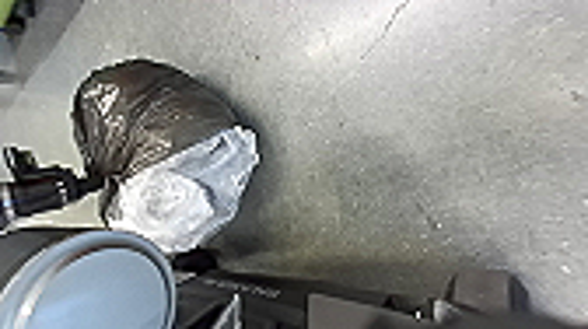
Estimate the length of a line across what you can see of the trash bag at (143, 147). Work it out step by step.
Real size ≈ 28.6 cm
Endpoints: (74, 115), (239, 191)
Apparent size = √((239 - 74)² + (191 - 115)²) = 182 px
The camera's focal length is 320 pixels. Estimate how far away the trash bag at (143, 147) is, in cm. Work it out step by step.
Depth = focal length · real size / apparent size = 320 · 28.6 / 182 = 50.3 cm
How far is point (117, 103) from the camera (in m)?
0.47
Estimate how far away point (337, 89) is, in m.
0.49
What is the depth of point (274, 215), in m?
0.60
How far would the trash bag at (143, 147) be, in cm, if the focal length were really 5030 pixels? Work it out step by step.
Depth = focal length · real size / apparent size = 5030 · 28.6 / 182 = 790.4 cm
